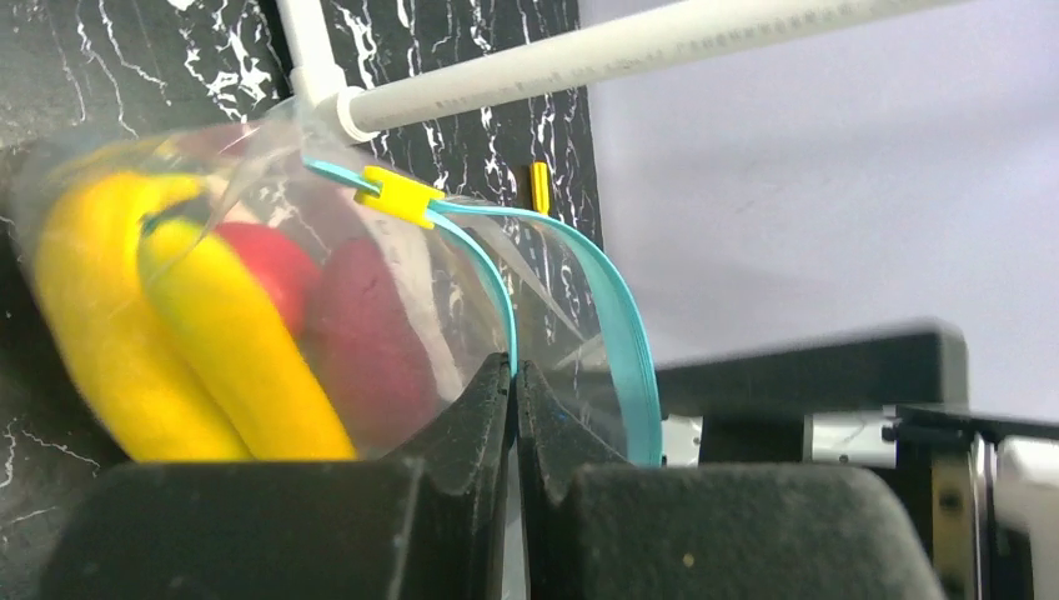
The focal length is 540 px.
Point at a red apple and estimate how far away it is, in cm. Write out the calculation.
Pixel: (281, 269)
Edges: (258, 281), (301, 249)
Size in pixels = sqrt((301 - 258)^2 + (281 - 249)^2) = 54 px
Real size ≈ 1.8 cm
Depth = focal length * real size / size in pixels = 540 * 1.8 / 54 = 18.0 cm
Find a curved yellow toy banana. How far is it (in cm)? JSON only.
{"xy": [160, 413], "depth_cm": 19.3}
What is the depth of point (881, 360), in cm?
14.4
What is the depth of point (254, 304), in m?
0.19
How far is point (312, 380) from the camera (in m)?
0.19
